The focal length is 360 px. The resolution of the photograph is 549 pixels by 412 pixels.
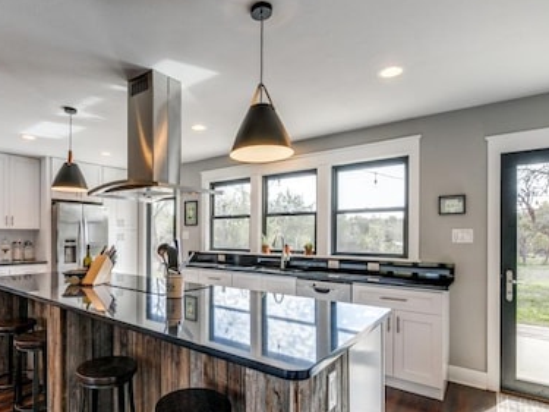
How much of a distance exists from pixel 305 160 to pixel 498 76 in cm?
203

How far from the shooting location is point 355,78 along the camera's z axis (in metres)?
2.99

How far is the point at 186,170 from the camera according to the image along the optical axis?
5859mm

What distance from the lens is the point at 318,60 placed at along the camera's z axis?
8.66ft

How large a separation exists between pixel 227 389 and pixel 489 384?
281 centimetres

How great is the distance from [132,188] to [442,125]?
9.83 ft

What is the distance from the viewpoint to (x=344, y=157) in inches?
173

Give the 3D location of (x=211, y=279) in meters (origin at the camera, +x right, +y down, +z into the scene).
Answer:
(-0.89, 1.00, 4.71)

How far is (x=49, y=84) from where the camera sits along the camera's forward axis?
8.76ft

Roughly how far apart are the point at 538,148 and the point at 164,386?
3507 millimetres

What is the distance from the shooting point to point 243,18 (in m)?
2.06

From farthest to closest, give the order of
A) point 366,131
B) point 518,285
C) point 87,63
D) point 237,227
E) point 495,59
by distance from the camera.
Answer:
point 237,227 > point 366,131 > point 518,285 > point 495,59 > point 87,63

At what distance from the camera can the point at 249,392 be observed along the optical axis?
3.79ft

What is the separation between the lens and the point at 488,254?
3.55 metres

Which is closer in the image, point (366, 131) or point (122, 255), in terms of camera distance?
point (366, 131)

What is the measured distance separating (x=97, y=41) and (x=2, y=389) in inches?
111

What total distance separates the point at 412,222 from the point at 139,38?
3055 mm

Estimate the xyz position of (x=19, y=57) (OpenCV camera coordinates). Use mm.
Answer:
(-1719, -987, 2253)

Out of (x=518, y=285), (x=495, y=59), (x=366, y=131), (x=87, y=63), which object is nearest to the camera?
(x=87, y=63)

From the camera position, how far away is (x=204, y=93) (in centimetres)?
306

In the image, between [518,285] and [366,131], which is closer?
[518,285]

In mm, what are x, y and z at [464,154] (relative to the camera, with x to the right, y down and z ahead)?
(1691, -442, 3756)
